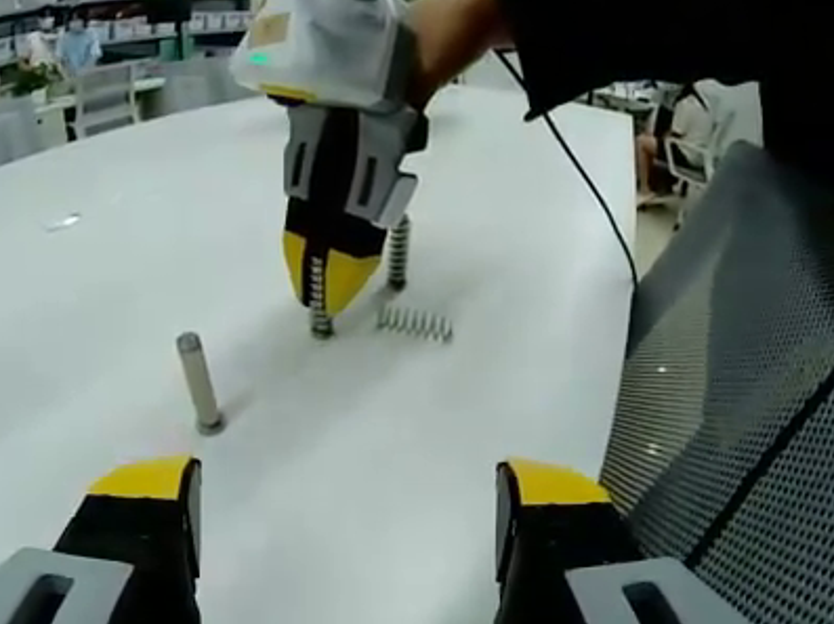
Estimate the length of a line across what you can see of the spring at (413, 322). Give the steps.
True span: about 5.2 cm
Opposite edges: (380, 315), (453, 332)
Apparent span = sqrt((453 - 380)^2 + (332 - 315)^2) = 75 px
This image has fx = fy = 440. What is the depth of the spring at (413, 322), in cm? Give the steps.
Distance = focal length * true span / apparent span = 440 * 5.2 / 75 = 30.5 cm
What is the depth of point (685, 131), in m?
2.083
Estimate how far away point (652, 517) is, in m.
0.147
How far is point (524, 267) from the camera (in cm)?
37.2
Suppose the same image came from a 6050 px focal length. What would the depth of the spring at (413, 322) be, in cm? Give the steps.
Distance = focal length * true span / apparent span = 6050 * 5.2 / 75 = 419.5 cm
